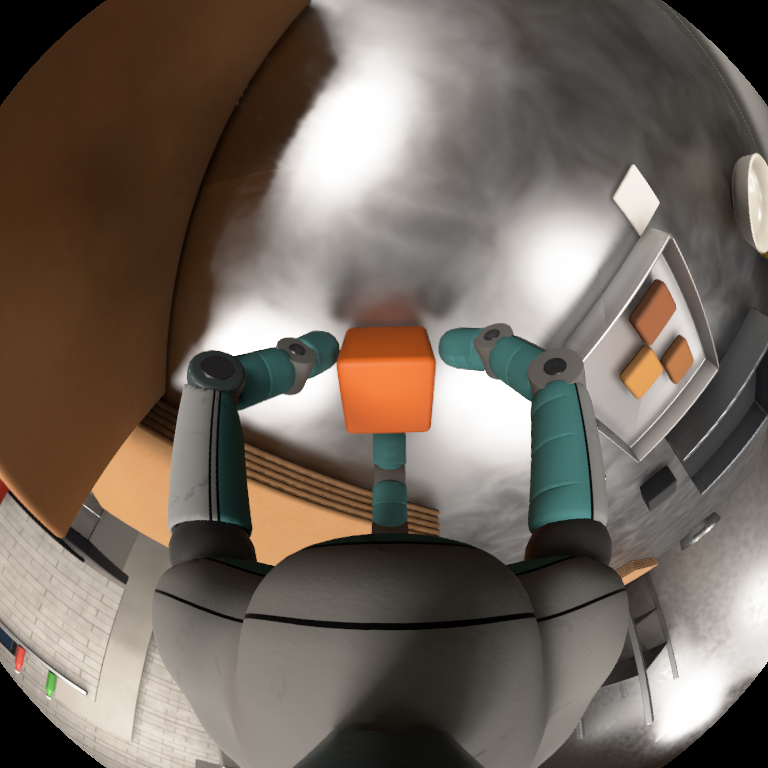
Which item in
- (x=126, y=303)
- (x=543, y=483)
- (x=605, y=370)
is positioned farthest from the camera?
(x=605, y=370)

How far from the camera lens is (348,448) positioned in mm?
235

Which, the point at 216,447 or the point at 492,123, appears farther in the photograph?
the point at 492,123

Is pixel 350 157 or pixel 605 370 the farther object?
pixel 605 370

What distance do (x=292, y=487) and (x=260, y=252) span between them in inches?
7.28

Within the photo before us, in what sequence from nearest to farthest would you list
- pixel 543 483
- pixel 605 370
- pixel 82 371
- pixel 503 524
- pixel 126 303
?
pixel 543 483, pixel 82 371, pixel 126 303, pixel 605 370, pixel 503 524

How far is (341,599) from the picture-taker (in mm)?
22

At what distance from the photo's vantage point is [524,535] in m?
0.35

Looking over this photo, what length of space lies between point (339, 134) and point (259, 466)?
0.811ft

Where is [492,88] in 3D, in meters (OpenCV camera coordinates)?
(0.059, -0.161, 0.087)

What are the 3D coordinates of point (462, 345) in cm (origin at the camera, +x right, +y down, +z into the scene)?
(3.8, -1.9, 13.4)

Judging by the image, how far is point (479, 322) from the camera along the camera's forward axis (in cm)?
17.1

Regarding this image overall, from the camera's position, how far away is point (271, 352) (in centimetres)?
11.2

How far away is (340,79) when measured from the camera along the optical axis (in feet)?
0.29

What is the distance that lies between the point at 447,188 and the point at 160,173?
0.15 meters

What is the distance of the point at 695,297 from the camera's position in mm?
121

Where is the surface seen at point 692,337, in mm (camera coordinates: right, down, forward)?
(303, -46, 159)

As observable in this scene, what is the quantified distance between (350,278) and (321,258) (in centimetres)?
2.1

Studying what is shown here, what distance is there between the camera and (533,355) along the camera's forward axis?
98mm

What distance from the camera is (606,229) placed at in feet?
0.42

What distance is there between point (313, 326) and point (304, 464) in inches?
5.38

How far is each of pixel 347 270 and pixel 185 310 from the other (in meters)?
0.12

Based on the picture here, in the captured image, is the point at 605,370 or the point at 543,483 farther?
the point at 605,370
